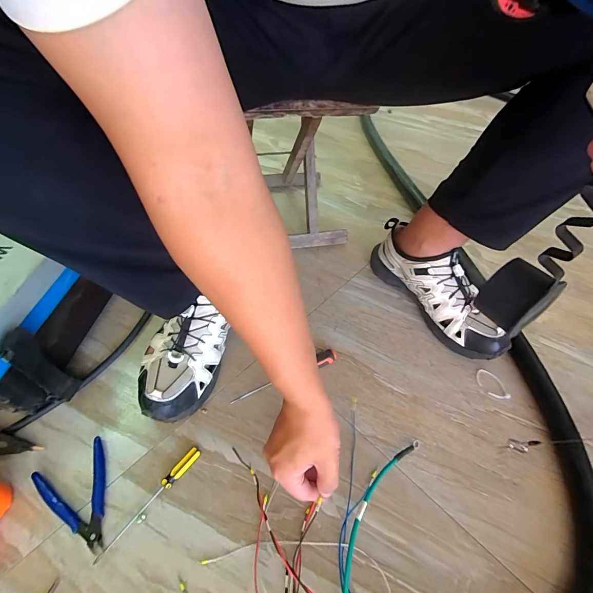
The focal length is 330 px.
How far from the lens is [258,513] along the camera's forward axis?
0.394 meters

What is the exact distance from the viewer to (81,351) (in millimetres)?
503

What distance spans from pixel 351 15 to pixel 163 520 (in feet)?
1.889

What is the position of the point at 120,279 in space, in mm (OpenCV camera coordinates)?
(-182, -18, 342)

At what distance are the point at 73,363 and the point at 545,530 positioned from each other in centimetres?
66.1

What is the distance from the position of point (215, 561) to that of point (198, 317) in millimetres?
281

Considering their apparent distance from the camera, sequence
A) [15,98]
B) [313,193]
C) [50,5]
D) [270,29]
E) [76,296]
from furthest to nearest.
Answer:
[313,193] → [76,296] → [270,29] → [15,98] → [50,5]

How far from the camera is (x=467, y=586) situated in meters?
0.358

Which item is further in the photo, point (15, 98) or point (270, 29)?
point (270, 29)

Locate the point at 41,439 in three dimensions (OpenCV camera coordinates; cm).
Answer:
(-33.5, 18.8, 43.2)

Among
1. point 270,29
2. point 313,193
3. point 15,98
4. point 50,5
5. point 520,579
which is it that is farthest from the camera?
point 313,193

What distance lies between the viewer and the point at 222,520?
0.390 meters

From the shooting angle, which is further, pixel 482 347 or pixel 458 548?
pixel 482 347

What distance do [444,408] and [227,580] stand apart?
0.347 metres

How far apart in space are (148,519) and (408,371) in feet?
1.303

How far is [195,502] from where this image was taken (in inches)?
15.72

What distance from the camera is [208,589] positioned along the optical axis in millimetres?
350

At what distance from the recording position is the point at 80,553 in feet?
1.204

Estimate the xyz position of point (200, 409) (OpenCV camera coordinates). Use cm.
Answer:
(-13.5, 15.9, 46.3)

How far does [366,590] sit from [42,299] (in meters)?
0.515

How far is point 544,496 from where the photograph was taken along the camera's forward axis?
413mm

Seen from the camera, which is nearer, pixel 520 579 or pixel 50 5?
pixel 50 5

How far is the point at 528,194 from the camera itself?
1.318 ft
